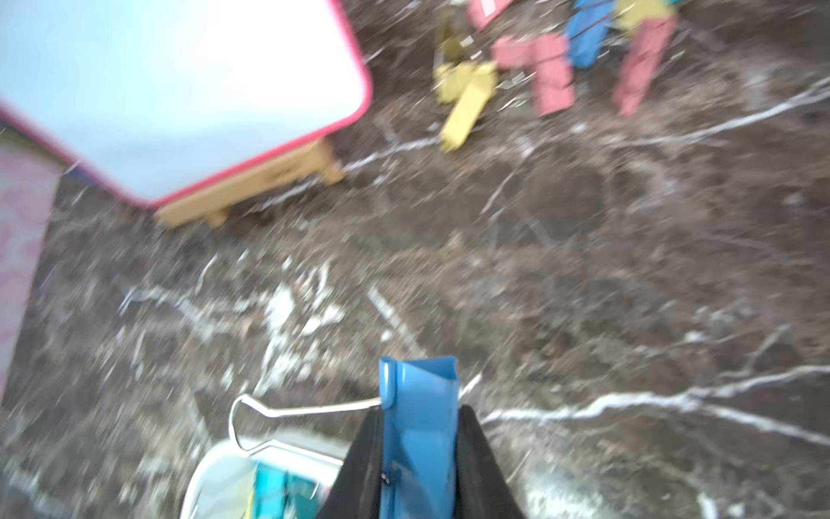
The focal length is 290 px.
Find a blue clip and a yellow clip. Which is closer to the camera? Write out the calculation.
Blue clip: at (419, 384), depth ≈ 8.1 cm
Yellow clip: at (480, 91), depth ≈ 25.0 cm
Comparison: 8.1 < 25.0
Closer: blue clip
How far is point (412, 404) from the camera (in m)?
0.08
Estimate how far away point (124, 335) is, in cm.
36.4
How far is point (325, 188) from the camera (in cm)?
30.9
